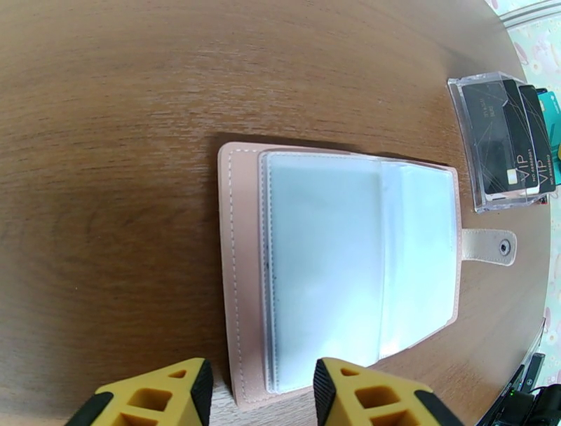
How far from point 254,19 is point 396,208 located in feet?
0.359

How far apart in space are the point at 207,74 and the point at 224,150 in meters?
0.032

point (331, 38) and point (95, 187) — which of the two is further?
point (331, 38)

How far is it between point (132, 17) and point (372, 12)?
13.8 centimetres

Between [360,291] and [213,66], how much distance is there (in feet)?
0.360

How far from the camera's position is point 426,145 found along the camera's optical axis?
0.490 feet

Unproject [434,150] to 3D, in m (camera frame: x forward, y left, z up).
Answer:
(0.153, -0.100, 0.043)

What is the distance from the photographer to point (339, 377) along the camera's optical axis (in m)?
0.070

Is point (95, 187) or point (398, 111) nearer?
point (95, 187)

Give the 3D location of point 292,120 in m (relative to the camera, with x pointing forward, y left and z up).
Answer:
(0.114, -0.010, 0.040)

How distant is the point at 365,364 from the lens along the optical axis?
0.121 m

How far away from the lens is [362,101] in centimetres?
13.0

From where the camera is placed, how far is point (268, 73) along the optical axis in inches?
4.34

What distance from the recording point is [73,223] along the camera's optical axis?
0.269ft

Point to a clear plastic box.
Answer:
[490,143]

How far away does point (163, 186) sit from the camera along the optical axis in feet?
0.311

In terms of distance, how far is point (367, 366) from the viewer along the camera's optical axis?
12.2 cm

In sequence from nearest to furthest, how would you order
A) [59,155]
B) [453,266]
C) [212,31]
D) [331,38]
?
[59,155]
[212,31]
[331,38]
[453,266]
